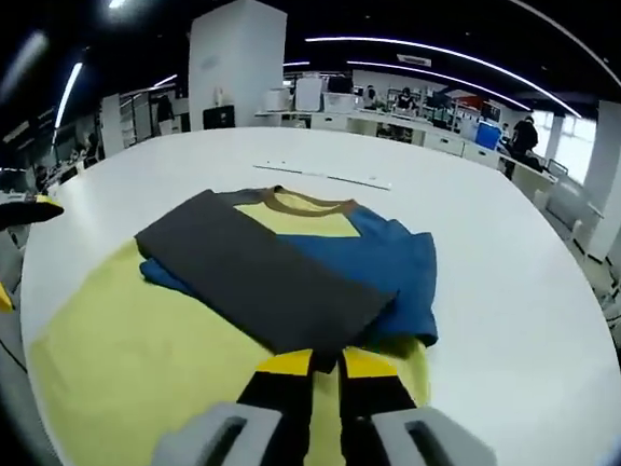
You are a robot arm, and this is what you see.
the surface at (350,158) distance to camera - 56 cm
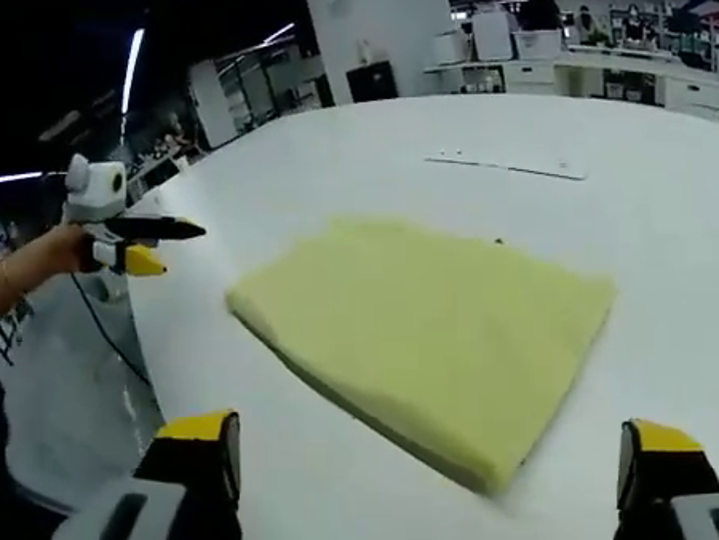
the surface at (443,285) distance to camera - 31 cm
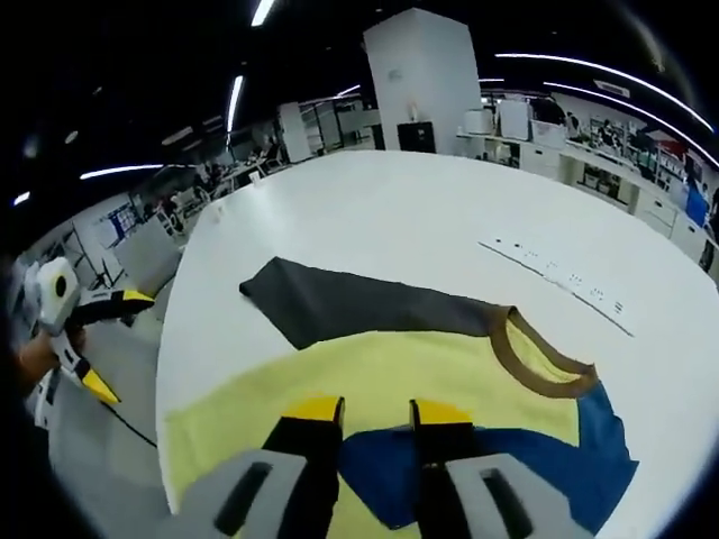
the surface at (229,394) distance to camera - 22 cm
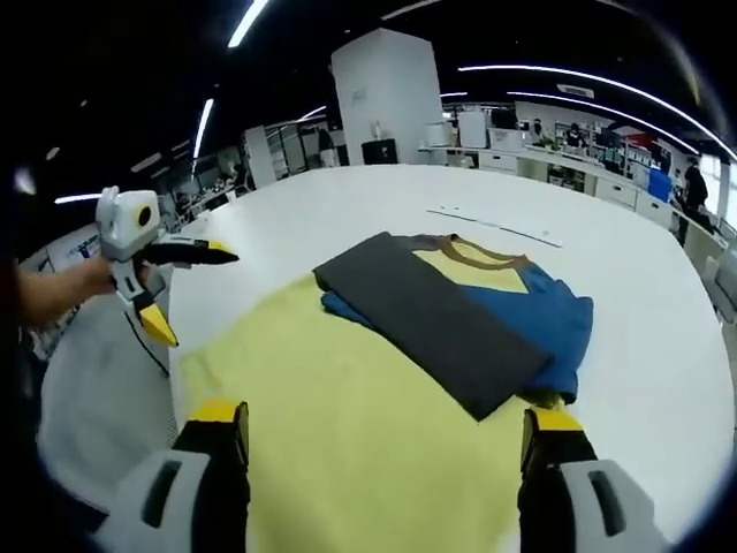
the surface at (278,177) distance to camera - 525 cm
